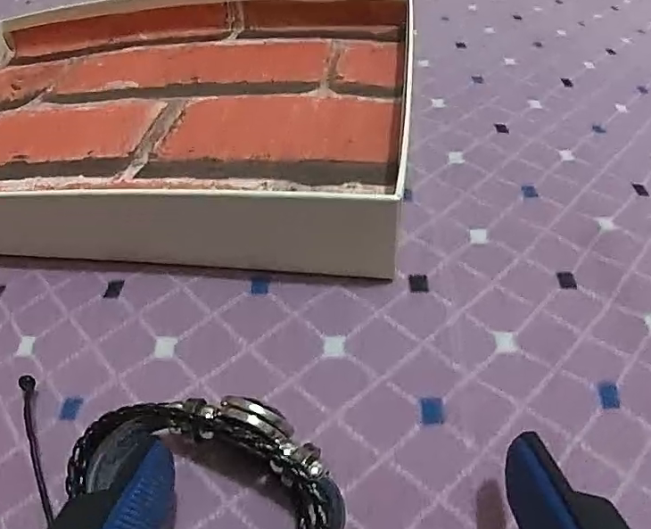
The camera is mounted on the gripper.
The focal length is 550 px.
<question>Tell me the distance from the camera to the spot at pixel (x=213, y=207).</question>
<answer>about 17.0 cm</answer>
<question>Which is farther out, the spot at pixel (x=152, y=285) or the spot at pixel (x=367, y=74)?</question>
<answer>the spot at pixel (x=367, y=74)</answer>
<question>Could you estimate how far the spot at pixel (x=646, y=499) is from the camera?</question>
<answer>about 11.7 cm</answer>
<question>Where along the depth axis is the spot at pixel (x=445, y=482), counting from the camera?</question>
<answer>about 12.9 cm</answer>
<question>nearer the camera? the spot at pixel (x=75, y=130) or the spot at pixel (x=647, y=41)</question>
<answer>the spot at pixel (x=75, y=130)</answer>
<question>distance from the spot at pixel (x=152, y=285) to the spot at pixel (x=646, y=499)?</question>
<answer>about 16.9 cm</answer>
